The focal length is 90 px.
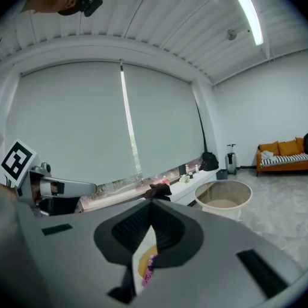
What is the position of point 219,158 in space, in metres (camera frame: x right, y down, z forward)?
(1.561, 0.091, 1.865)

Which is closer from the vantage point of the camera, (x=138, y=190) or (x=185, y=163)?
(x=138, y=190)

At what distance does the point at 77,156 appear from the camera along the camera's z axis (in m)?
0.780

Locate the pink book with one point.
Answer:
(150,265)

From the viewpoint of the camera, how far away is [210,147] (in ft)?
6.347

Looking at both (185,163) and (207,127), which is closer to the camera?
(185,163)

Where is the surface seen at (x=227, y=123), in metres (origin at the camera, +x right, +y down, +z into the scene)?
(2.203, -0.916, 2.213)

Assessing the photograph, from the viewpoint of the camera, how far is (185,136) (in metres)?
1.622

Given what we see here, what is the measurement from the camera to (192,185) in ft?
4.280

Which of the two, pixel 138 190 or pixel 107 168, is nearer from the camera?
pixel 107 168

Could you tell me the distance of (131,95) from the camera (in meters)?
1.131

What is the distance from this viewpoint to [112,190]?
3.476 feet

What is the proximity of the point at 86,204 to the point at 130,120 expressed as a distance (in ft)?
3.998

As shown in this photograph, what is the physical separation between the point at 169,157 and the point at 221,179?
1411mm

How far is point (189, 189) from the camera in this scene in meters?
1.265

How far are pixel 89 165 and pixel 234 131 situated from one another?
336.8cm

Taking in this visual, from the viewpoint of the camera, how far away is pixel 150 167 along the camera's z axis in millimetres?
1199

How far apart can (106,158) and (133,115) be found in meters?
0.658
